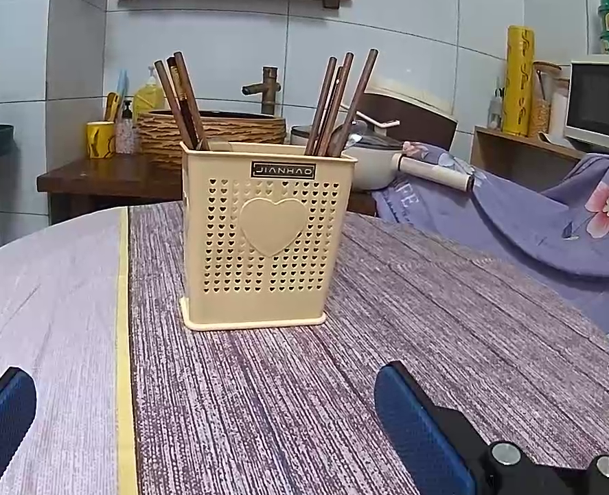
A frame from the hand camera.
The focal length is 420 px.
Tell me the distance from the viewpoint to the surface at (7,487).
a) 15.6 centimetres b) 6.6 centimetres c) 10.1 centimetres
a)
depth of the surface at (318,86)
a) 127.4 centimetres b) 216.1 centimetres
a)
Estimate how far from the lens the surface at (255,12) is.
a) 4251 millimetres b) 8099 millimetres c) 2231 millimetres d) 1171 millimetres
d)
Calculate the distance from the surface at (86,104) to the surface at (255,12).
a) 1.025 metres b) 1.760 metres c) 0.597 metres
c)
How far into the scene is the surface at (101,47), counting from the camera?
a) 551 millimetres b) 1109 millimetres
b)
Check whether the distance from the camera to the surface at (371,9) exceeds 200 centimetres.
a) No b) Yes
a)
